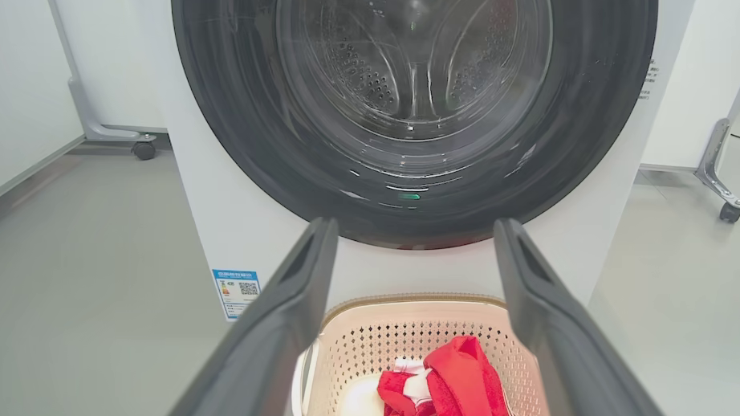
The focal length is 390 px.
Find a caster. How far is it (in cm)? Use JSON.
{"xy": [731, 213], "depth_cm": 98.1}
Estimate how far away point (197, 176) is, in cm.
48.3
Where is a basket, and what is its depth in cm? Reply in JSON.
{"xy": [381, 329], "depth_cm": 52.6}
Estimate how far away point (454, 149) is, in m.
0.488
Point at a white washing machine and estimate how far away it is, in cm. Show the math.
Location: (420, 28)
Opposite edges: (159, 94), (661, 94)
Size in the image = 661 - 159 = 502 px
Actual size ≈ 55.7 cm
Depth = focal length × actual size / size in the image = 390 × 55.7 / 502 = 43.3 cm
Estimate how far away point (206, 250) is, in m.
0.537
